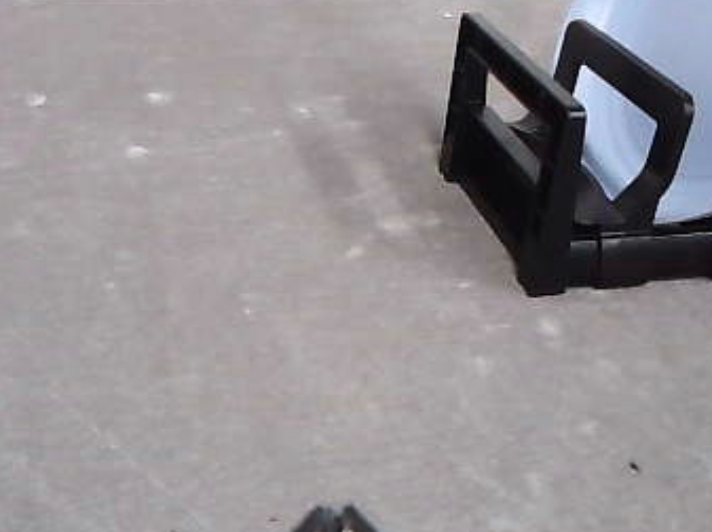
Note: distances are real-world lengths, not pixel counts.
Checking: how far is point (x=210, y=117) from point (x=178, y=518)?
29.6 centimeters.
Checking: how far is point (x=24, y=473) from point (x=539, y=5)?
58.6 centimeters.
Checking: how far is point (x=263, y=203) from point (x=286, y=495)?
18.9 centimeters.
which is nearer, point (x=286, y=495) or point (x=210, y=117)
Point (x=286, y=495).
